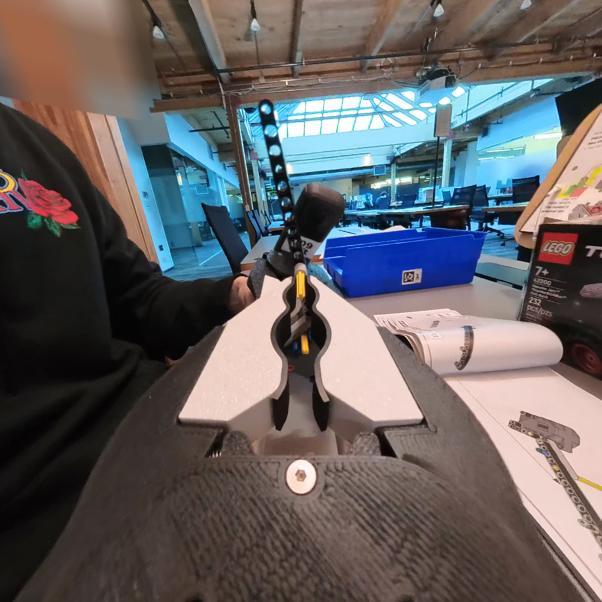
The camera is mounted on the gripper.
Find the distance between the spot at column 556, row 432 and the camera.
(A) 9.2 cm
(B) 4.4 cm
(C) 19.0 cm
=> (C)
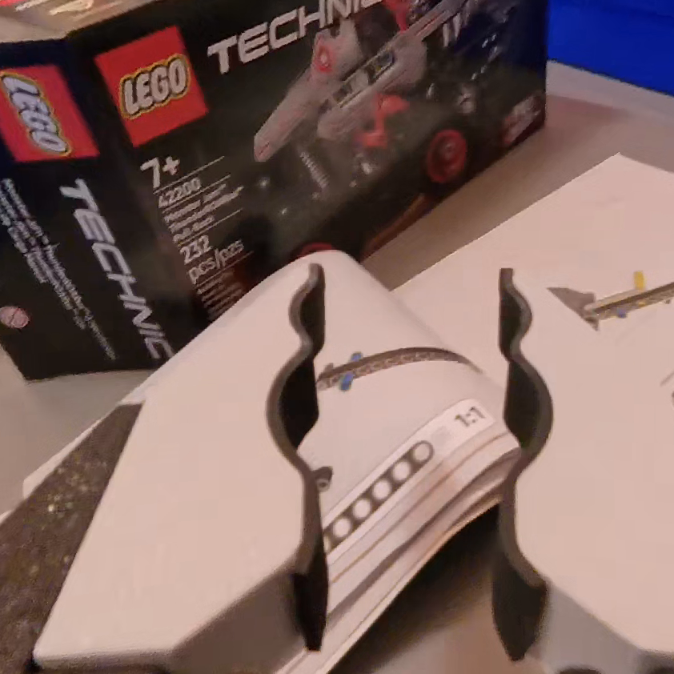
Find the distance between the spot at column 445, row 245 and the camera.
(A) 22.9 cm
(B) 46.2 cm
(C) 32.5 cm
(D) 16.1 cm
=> (C)
